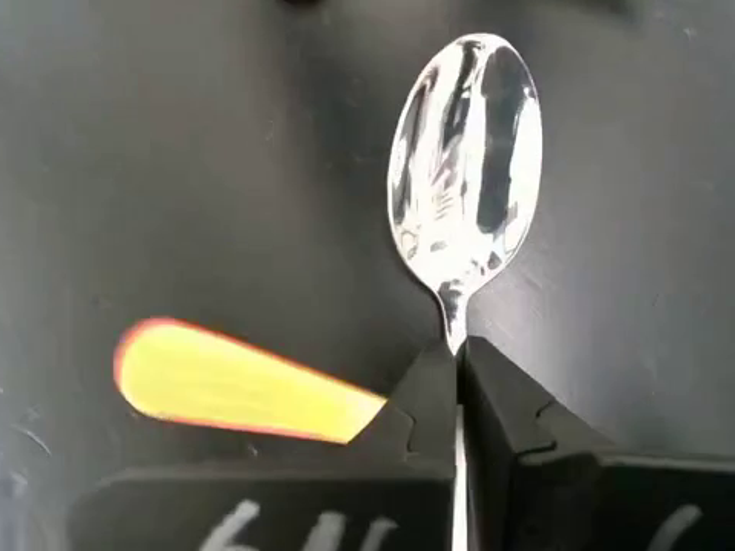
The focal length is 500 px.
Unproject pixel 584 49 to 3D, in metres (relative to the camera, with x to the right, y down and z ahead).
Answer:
(0.050, -0.052, 0.111)

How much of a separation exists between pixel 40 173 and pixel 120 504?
10.1 centimetres

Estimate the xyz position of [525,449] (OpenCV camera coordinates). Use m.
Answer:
(0.020, 0.022, 0.060)

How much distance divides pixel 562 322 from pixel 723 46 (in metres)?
0.076

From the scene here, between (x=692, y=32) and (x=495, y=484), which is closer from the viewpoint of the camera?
(x=495, y=484)

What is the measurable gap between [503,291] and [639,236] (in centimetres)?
3.3

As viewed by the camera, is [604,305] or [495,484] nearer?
[495,484]

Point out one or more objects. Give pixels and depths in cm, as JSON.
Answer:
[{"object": "spoon", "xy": [460, 153], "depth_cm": 10.5}]

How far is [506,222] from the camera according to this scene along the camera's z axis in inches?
4.16

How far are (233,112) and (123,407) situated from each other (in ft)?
0.221

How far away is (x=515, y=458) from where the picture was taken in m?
0.060

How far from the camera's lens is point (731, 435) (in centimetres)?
10.1

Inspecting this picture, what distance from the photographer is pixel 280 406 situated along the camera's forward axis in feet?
0.346

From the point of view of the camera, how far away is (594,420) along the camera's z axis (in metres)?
0.103

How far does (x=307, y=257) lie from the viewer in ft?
0.356

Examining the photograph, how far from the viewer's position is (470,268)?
10.5 cm

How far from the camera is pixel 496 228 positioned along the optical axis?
106 mm

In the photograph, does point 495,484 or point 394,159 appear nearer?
point 495,484
